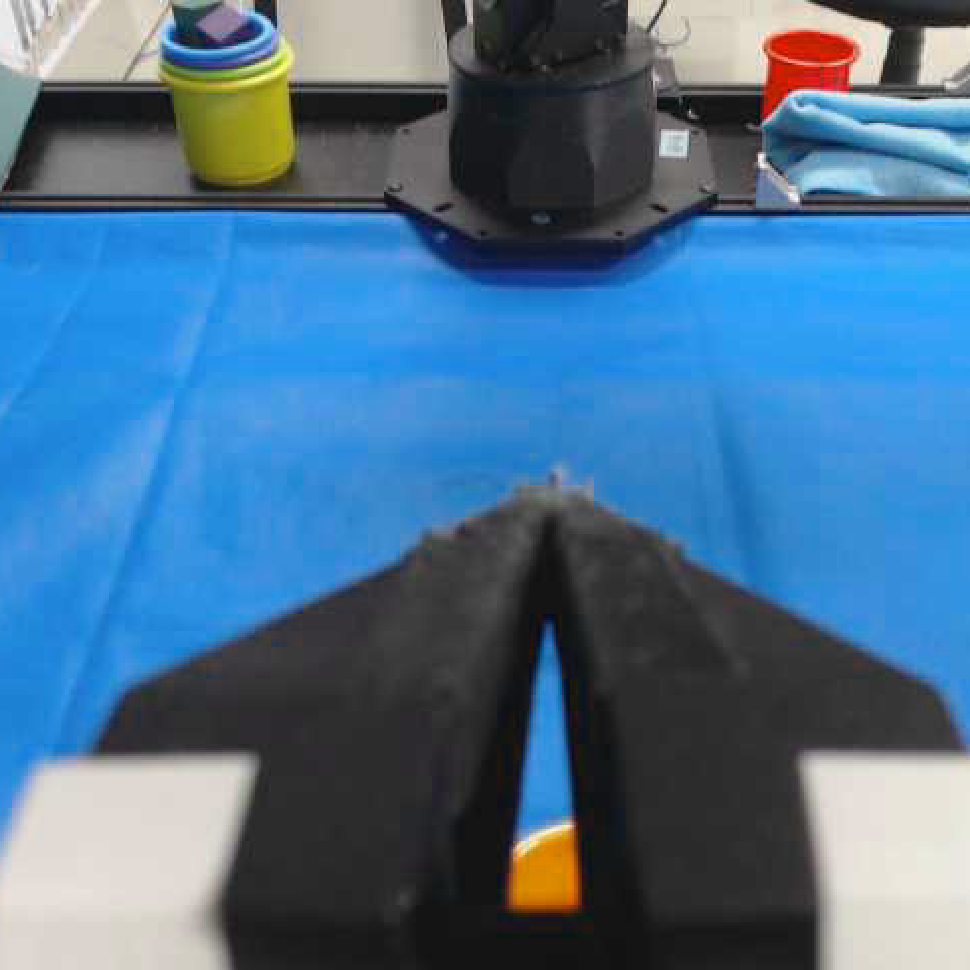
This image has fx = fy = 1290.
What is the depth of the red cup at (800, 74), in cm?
91.1
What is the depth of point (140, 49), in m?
2.759
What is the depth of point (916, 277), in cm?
75.7
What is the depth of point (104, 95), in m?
0.951
